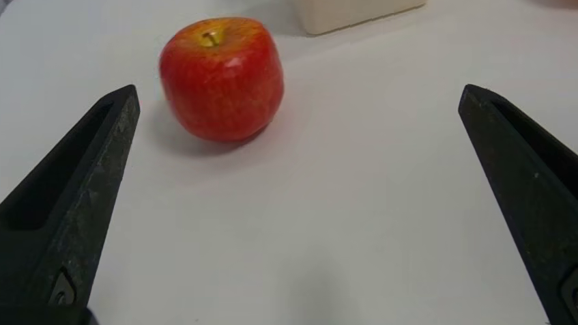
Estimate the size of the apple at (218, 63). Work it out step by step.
Physical span ≈ 7.8 cm
Endpoints: (206, 20), (240, 140)
Span in the image = sqrt((240 - 206)^2 + (140 - 20)^2) = 125 px
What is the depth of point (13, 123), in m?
0.360
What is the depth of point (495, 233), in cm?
20.6
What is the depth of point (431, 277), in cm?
19.6
